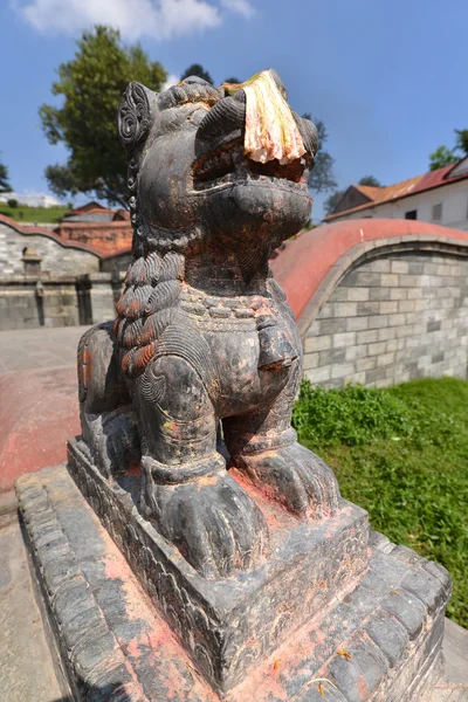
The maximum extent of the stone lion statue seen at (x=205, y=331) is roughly 88 centimetres.
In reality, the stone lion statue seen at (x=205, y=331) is 38 centimetres wide.
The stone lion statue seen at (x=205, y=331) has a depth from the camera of 80 centimetres.
